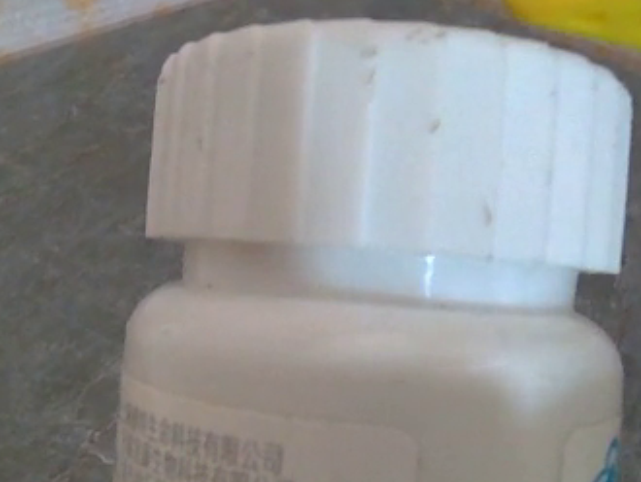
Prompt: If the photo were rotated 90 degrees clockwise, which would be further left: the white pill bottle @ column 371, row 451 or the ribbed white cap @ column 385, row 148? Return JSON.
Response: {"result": "the white pill bottle"}

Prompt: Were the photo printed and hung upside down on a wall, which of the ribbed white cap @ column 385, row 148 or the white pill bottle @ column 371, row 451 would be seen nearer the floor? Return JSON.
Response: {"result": "the ribbed white cap"}

